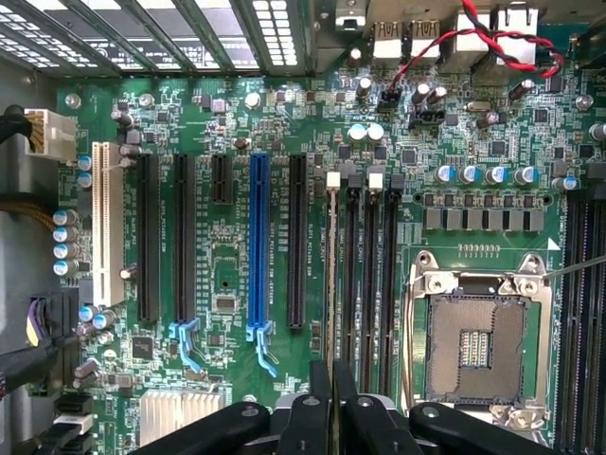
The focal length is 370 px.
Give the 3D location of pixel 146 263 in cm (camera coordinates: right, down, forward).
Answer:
(-8.5, 1.7, 20.3)

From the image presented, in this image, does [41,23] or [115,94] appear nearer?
[41,23]

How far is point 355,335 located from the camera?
203 millimetres

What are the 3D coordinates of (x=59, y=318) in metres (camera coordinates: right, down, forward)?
(-0.130, 0.046, 0.197)

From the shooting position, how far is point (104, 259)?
0.196 m

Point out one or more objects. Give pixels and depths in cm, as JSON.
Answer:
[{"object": "square CPU socket", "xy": [472, 347], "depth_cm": 19.9}, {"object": "ram", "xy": [332, 283], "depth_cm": 20.1}]

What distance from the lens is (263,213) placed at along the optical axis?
20.0 centimetres

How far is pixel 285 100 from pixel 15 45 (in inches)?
4.99

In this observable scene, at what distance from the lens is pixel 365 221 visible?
19.8 cm

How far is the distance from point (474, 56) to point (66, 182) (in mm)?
224

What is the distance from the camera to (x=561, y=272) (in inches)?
7.08

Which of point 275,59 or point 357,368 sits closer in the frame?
point 275,59

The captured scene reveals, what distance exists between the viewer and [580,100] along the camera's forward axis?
191 millimetres

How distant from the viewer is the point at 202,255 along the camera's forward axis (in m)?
0.207

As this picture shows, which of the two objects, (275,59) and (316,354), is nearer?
(275,59)

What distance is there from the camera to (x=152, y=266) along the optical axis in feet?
0.671

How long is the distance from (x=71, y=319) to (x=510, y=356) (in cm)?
24.1

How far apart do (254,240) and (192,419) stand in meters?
0.105
